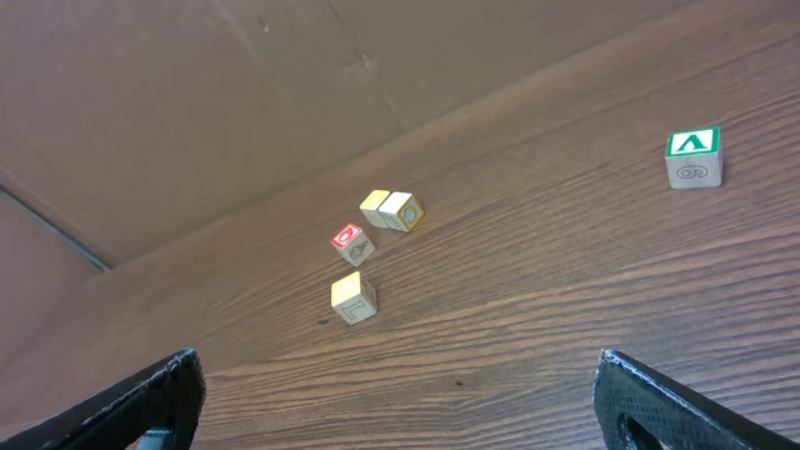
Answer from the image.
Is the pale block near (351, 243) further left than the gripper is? Yes
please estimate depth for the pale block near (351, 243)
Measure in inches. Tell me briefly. Depth: 16.6 inches.
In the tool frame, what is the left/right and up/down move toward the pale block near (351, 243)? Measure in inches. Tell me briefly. Go 1.9 inches left and 4.8 inches down.
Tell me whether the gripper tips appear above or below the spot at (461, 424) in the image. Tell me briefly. In the image, the gripper tips are above the spot at (461, 424).
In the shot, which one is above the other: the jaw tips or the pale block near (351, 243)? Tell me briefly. In the shot, the pale block near (351, 243) is above the jaw tips.
